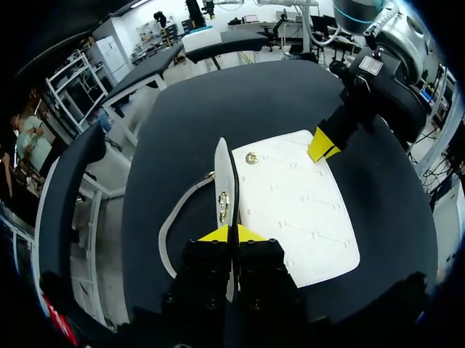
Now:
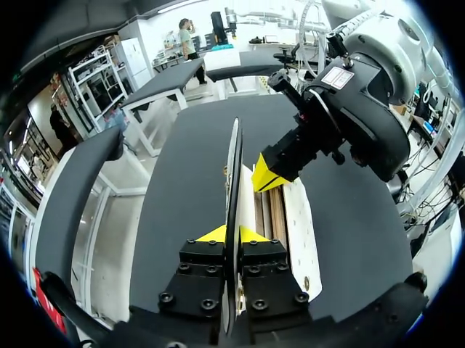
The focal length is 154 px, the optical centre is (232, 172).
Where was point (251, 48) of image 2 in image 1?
[231, 29]
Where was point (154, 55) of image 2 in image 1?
[131, 50]
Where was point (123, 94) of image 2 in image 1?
[104, 93]
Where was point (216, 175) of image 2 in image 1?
[208, 153]
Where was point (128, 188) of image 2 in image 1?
[119, 188]
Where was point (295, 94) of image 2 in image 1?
moved
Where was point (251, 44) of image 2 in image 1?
[230, 26]
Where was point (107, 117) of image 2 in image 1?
[91, 119]
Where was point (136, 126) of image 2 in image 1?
[119, 122]
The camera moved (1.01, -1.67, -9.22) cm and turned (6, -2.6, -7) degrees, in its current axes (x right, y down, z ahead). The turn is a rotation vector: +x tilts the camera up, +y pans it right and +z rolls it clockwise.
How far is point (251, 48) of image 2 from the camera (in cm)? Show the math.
Match in image 1: (231, 29)
Lens distortion: too large to triangulate
Depth by eye ≈ 345.9 cm
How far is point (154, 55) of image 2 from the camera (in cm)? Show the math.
Match in image 1: (131, 50)
Lens distortion: too large to triangulate
Depth by eye ≈ 339.2 cm
